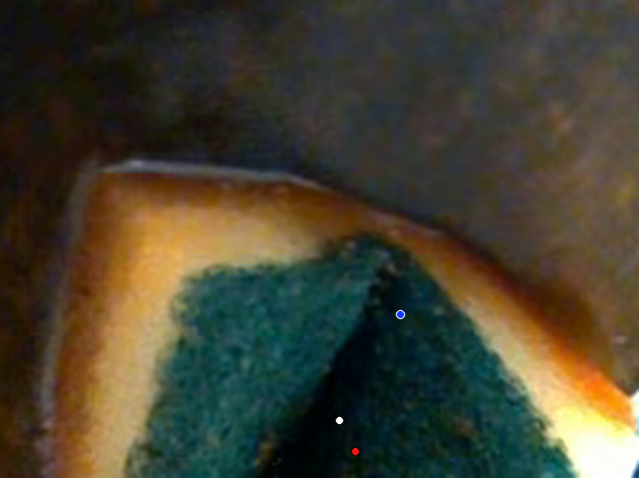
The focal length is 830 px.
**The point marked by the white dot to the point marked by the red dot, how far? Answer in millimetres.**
~3 millimetres

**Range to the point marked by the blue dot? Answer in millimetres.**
~73 millimetres

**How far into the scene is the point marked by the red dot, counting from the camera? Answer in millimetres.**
~73 millimetres

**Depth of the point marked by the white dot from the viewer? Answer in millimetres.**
~74 millimetres

